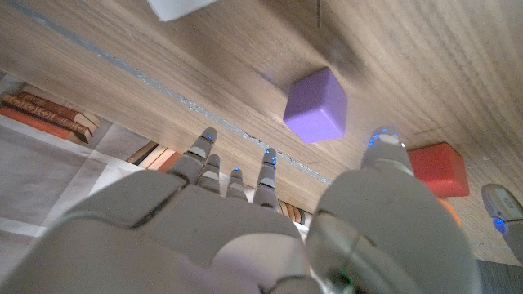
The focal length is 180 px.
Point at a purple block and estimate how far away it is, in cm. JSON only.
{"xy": [315, 117], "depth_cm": 14.4}
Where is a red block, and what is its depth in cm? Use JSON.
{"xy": [438, 164], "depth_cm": 18.4}
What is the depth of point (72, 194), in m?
0.362
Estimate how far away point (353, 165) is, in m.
0.279
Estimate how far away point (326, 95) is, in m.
0.141
